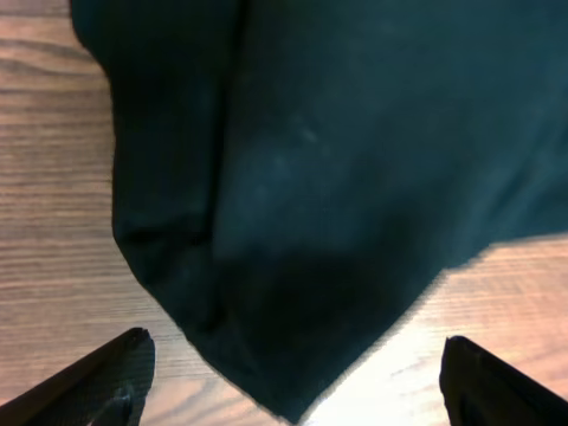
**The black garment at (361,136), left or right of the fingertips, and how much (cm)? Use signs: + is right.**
1.9

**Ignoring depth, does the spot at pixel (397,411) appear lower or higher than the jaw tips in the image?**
lower

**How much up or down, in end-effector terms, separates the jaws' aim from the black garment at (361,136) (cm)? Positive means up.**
4.3

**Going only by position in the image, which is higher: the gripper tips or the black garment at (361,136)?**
the black garment at (361,136)

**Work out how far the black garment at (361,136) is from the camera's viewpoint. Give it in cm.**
11.3

